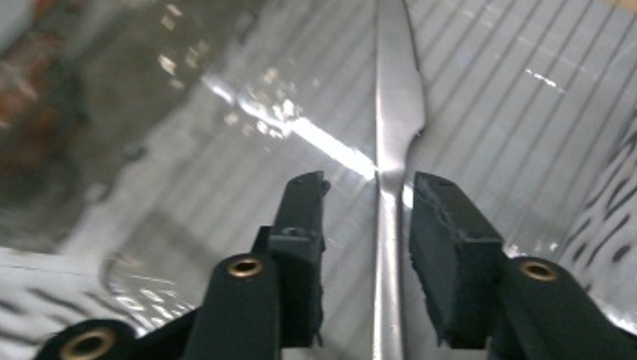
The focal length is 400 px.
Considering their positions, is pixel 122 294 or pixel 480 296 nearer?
pixel 480 296

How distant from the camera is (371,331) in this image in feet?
0.488

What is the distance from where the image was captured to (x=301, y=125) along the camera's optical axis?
17.5cm

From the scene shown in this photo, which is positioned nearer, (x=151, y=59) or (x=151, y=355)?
(x=151, y=355)

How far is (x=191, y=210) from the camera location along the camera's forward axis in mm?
170

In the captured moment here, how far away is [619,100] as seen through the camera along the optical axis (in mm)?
169

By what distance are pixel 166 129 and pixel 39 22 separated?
89 mm

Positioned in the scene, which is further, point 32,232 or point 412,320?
point 32,232

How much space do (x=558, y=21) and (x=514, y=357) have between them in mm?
175

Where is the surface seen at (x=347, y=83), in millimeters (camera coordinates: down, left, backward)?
(-44, -13, -179)

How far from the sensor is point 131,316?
0.159 meters

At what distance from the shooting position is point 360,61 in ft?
0.598

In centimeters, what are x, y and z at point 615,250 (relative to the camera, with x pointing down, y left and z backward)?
(2.1, -9.0, -11.7)

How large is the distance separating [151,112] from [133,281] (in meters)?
0.074

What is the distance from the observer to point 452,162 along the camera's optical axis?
16.6 cm

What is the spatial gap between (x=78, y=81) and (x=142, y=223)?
3.13 inches

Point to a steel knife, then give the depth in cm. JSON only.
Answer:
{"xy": [395, 92], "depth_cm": 17.4}

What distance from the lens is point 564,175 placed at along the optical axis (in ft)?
0.530
